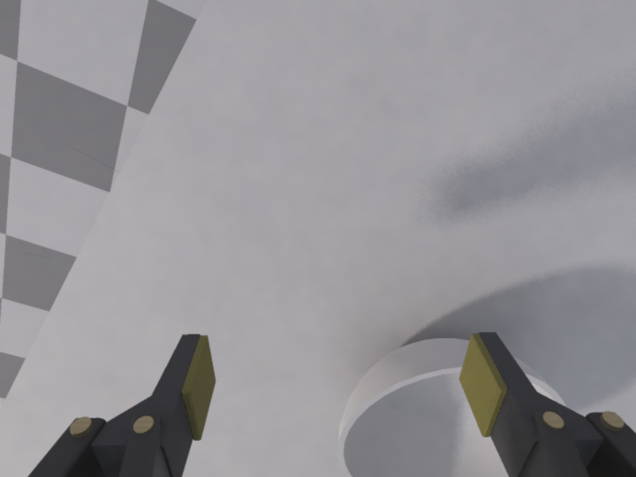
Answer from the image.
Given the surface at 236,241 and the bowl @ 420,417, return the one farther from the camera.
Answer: the bowl @ 420,417
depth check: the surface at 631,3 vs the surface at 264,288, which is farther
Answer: the surface at 264,288
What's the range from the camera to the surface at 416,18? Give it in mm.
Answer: 135 millimetres
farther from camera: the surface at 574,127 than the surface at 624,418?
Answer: no
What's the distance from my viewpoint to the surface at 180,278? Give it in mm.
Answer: 186 millimetres
